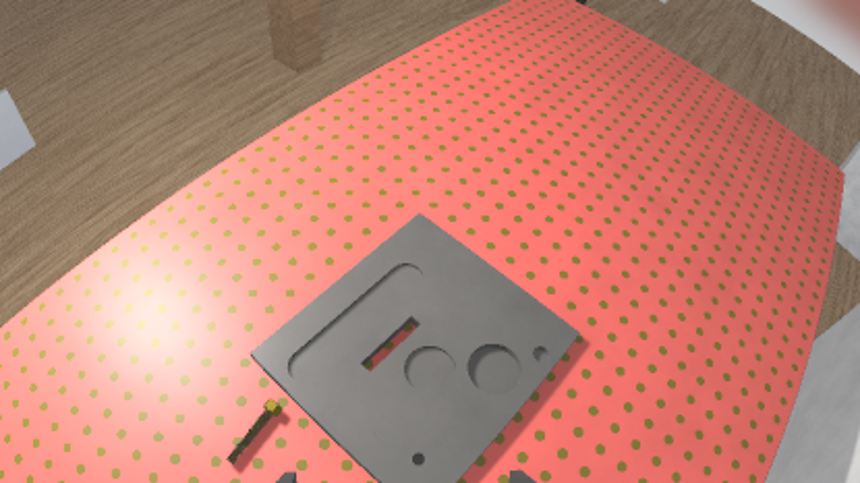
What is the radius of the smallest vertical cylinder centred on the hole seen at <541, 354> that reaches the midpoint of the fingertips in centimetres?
18.8
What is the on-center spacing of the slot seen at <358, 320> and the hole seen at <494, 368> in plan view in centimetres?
11.4
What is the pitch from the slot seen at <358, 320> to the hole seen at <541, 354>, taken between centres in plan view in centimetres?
14.9
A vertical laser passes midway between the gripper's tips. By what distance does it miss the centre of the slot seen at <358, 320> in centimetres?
17.0
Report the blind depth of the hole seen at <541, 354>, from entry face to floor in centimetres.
0.6
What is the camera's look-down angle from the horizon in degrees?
52
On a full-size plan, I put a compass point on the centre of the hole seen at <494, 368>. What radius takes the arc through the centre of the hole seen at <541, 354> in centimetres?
4.2
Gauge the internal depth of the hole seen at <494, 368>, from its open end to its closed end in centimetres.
0.7
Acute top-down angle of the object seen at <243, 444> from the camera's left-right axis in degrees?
59
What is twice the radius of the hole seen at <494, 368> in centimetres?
4.4
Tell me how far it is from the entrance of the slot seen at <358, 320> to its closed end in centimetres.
0.3
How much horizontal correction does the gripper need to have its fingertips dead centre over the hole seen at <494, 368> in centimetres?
15.4
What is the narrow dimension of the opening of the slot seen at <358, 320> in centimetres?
3.0
